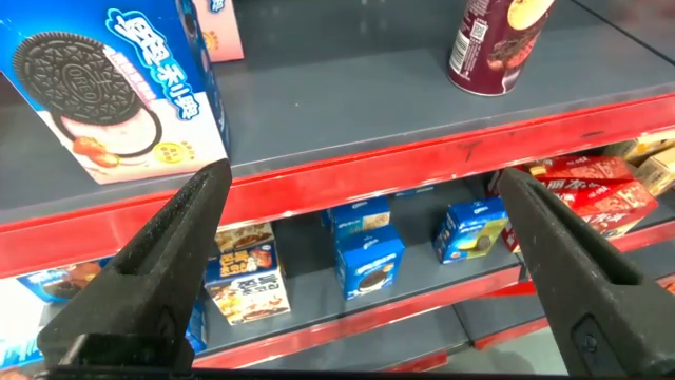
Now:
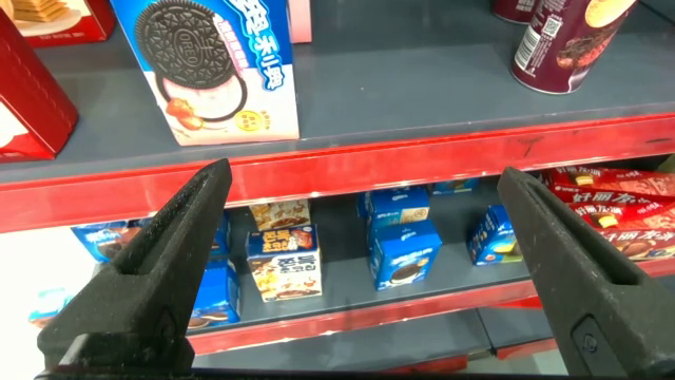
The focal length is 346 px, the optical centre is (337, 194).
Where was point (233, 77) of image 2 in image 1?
[142, 110]
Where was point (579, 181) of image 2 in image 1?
[533, 171]
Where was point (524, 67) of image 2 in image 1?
[459, 70]
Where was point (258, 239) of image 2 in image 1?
[216, 263]
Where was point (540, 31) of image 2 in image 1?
[469, 35]
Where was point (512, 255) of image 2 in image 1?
[476, 251]
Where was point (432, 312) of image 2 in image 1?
[405, 315]
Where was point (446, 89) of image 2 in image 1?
[382, 99]
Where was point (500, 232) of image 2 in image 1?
[461, 230]
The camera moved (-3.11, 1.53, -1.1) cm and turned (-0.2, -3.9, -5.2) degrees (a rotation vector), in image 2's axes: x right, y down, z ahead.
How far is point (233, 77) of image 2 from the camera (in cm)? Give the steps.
In image 1: (142, 110)
Lens distortion: small
With the camera's turn undone = (142, 110) rotated by (0.2, 3.9, 5.2) degrees = (180, 96)
Disparity in x = 180 - 233 = -53 px
Pixels from centre = 180 - 337 = -157 px
Depth = (focal length * move right - pixels from centre * move ahead) / disparity = (346 * (-3.11) - (-157) * (-1.1)) / (-53) = (-1076.06 - 172.7) / (-53) = -1248.76 / (-53) = 23.6 cm
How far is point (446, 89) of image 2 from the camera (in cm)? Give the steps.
In image 1: (382, 99)
Lens distortion: small
With the camera's turn undone = (382, 99) rotated by (0.2, 3.9, 5.2) degrees = (415, 102)
Disparity in x = 415 - 446 = -31 px
Pixels from centre = 415 - 337 = 78 px
Depth = (focal length * move right - pixels from centre * move ahead) / disparity = (346 * (-3.11) - 78 * (-1.1)) / (-31) = (-1076.06 - (-85.8)) / (-31) = -990.26 / (-31) = 31.9 cm
